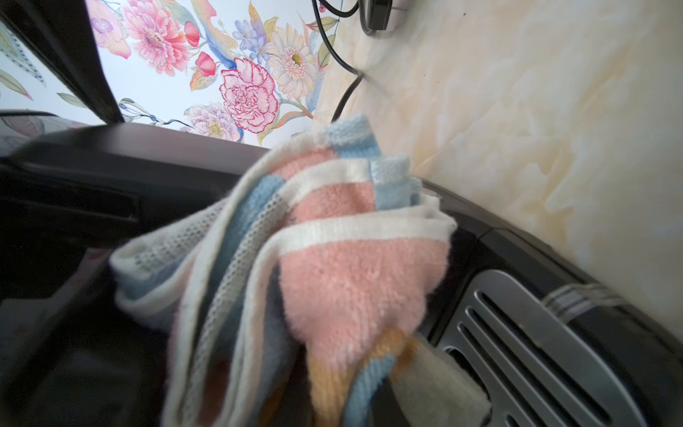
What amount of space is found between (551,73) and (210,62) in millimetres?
596

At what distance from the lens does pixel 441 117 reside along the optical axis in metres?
0.17

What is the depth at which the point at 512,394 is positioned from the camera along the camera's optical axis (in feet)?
0.22

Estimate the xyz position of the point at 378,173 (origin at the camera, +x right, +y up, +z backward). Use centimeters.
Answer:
(1.2, 0.9, -7.1)

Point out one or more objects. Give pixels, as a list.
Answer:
- slotted drip grille (525, 355)
- cloth (332, 259)

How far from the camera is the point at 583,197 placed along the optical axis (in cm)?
9.4

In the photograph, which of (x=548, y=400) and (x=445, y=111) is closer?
(x=548, y=400)

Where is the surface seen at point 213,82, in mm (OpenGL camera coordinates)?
(-280, 264, -537)

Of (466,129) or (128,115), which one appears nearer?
(466,129)

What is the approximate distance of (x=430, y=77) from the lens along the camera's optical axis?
0.19 m

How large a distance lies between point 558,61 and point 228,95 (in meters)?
0.60

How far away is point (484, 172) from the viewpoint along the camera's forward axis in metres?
0.14

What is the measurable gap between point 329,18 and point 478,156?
0.50 m

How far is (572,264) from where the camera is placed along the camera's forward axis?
0.308 ft

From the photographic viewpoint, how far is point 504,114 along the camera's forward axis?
5.04 inches

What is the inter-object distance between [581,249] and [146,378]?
0.15 meters

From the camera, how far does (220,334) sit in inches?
2.70

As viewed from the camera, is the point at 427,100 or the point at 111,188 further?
the point at 427,100
